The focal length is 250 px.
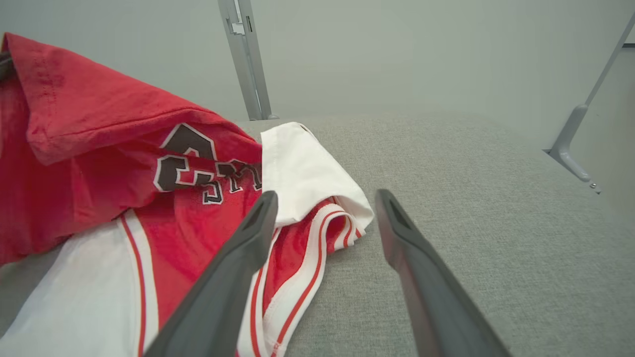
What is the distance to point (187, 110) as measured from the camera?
0.186 meters

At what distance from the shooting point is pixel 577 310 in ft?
0.543

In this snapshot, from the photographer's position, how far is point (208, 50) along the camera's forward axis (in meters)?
0.598

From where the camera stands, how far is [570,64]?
62.3 cm

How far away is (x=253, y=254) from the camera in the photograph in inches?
3.22

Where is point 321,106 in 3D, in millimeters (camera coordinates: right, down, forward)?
(13, -202, 699)

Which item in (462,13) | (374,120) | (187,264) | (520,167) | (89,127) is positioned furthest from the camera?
(462,13)

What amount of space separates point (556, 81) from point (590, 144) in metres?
0.270

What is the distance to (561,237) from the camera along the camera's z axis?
0.699 ft

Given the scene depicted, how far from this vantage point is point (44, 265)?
21.0 cm

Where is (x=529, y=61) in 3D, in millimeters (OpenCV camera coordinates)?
(559, -305, 618)

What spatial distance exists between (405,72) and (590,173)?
707mm

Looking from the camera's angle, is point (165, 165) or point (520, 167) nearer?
point (165, 165)

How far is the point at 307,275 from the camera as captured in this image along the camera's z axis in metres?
0.187

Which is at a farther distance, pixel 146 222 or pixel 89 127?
pixel 146 222

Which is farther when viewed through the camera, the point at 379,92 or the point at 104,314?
the point at 379,92

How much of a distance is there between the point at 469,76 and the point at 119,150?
764 millimetres

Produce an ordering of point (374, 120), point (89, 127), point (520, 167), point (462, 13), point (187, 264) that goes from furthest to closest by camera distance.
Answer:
point (462, 13), point (374, 120), point (520, 167), point (187, 264), point (89, 127)

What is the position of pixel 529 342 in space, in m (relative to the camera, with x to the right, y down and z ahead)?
(0.141, 0.110, 0.153)

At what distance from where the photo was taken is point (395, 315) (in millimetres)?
172

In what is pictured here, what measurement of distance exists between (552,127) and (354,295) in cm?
94.7

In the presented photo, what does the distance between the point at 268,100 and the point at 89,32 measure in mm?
458

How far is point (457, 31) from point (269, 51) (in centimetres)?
46.1
